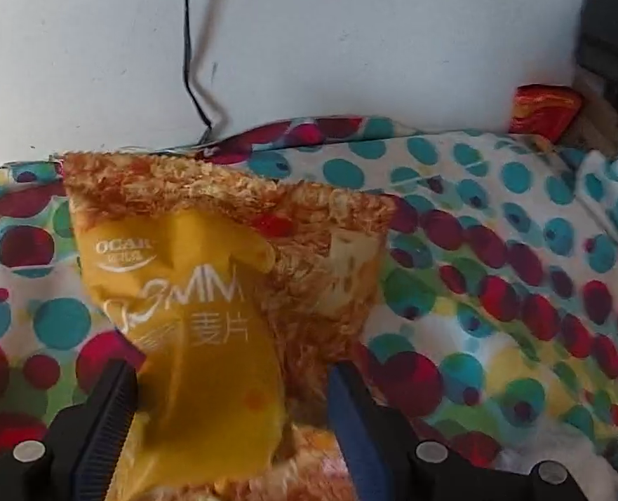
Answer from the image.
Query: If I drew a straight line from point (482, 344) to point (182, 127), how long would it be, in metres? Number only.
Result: 0.182
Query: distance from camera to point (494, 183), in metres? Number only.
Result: 0.272
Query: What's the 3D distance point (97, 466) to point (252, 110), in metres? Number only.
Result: 0.193
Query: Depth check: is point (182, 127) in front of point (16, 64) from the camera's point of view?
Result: no
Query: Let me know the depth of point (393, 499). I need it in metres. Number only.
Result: 0.068
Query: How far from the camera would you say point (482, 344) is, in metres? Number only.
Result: 0.184
